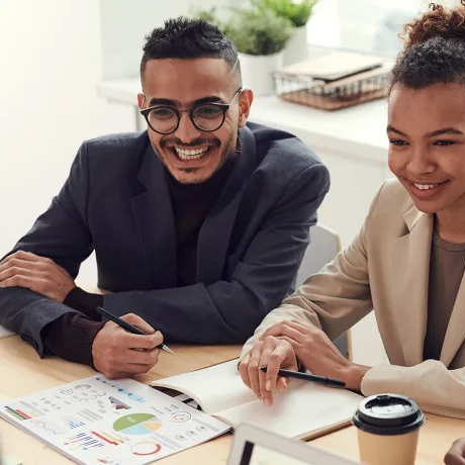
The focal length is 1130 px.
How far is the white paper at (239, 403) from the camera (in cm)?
177.4
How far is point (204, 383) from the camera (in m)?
1.833
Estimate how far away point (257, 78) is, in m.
3.611
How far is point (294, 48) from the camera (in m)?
3.725
